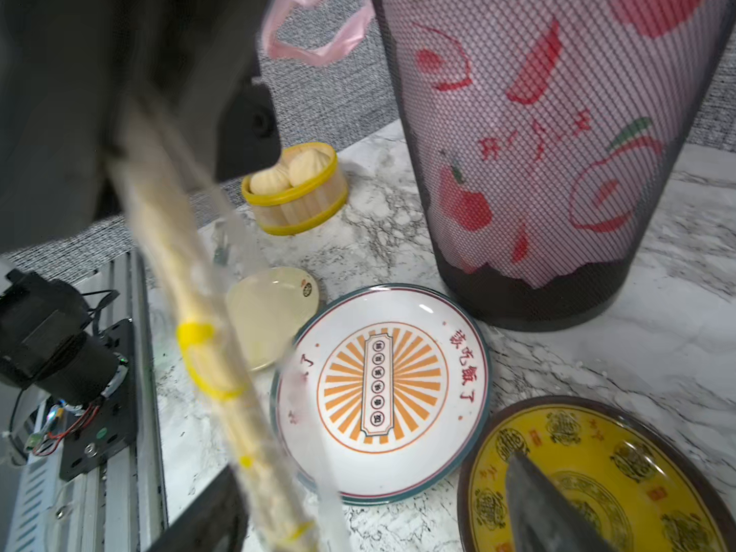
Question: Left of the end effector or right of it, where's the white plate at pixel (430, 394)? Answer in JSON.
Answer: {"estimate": "right"}

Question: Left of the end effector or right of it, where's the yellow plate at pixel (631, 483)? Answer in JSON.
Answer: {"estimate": "right"}

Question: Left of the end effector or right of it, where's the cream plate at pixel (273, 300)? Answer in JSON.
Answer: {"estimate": "left"}

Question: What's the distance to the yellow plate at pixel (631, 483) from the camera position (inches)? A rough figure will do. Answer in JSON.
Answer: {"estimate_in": 9}

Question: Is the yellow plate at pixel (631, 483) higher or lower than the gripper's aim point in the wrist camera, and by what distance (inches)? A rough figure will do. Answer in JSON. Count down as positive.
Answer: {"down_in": 5}

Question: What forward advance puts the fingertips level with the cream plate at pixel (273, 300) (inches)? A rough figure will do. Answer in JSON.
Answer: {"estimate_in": 13}

